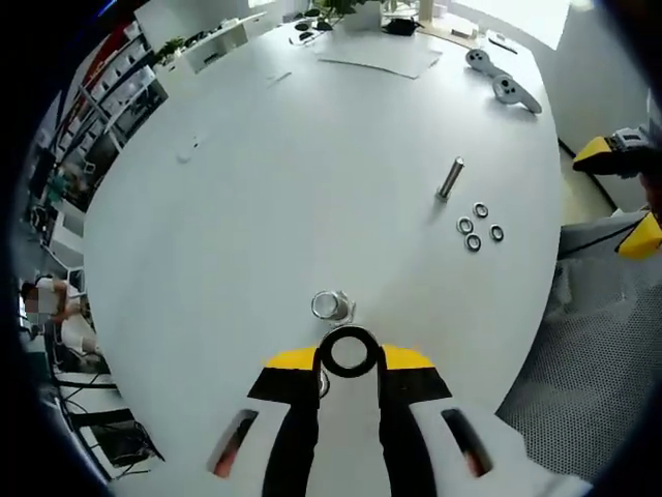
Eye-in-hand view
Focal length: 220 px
(1) If I'm looking through this camera, how far away is the point at (291, 93)?
Solution: 32.0 centimetres.
(2) how about the thick threaded stud at pixel (331, 308), is it farther than 6 centimetres from the camera
Solution: yes
(3) How far is the point at (211, 333) away from the thick threaded stud at pixel (331, 308)?
Solution: Looks like 16.8 centimetres.
